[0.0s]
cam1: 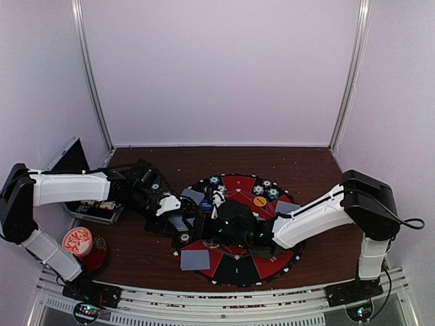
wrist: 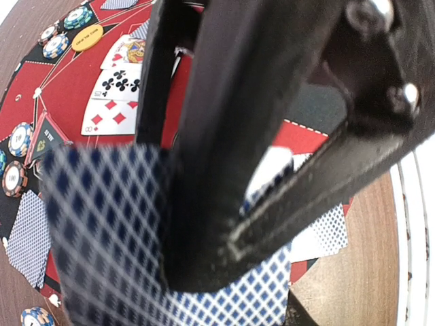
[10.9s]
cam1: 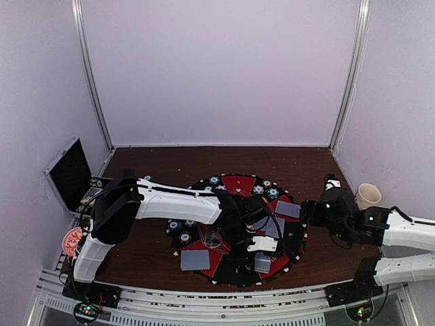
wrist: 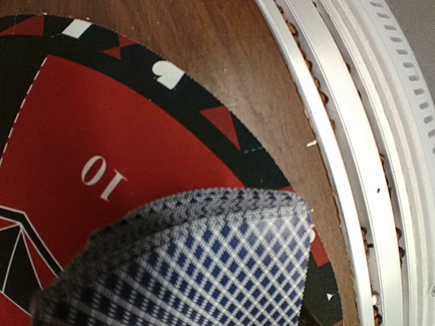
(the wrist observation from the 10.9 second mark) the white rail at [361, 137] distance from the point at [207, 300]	11.8 cm.
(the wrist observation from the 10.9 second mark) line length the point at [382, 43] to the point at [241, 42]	11.0 cm.
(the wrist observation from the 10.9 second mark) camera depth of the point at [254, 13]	11.7 cm.
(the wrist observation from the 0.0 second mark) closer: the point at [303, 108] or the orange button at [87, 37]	The point at [303, 108].
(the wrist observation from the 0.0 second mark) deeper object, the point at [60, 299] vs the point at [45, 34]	The point at [45, 34].
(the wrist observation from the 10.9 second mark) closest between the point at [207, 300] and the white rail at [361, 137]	The point at [207, 300].
